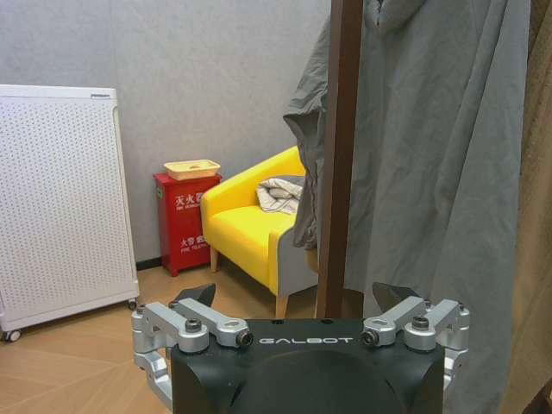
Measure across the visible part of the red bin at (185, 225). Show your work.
Actual size ≈ 52.2 cm
Edge pixels: (185, 268), (187, 180)
Size in pixels = √((187 − 185)² + (268 − 180)²) = 88 px
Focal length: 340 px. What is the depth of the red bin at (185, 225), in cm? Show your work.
Distance = focal length × actual size ÷ size in pixels = 340 × 52.2 ÷ 88 = 201.7 cm
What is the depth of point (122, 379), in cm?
124.8
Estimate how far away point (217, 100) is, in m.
2.063
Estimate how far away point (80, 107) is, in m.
1.342
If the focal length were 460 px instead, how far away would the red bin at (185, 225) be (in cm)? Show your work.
Distance = focal length × actual size ÷ size in pixels = 460 × 52.2 ÷ 88 = 272.9 cm
